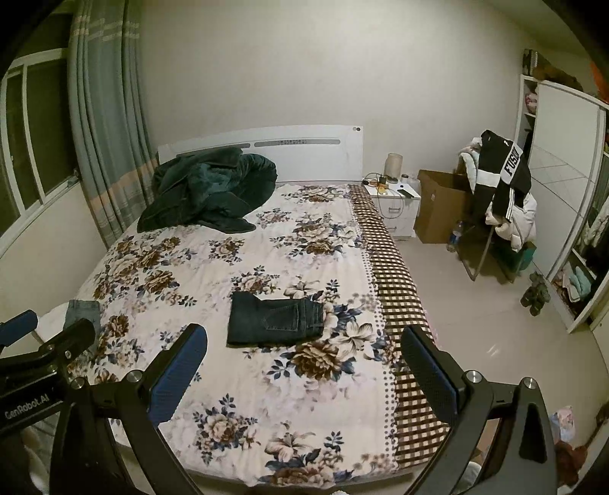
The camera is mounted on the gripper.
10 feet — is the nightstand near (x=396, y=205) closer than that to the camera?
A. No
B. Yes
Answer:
B. Yes
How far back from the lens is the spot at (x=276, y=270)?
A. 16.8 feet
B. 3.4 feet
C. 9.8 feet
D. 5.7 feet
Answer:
B. 3.4 feet
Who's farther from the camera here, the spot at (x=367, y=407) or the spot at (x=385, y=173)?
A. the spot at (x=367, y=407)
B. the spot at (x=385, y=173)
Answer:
B. the spot at (x=385, y=173)
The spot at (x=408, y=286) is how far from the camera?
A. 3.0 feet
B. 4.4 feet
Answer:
A. 3.0 feet
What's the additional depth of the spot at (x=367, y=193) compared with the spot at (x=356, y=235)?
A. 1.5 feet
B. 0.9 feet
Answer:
A. 1.5 feet
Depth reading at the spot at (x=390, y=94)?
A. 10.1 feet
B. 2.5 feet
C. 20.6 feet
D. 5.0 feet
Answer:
D. 5.0 feet
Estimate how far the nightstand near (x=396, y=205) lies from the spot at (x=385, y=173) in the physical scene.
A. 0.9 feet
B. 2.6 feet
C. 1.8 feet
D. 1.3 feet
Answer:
D. 1.3 feet
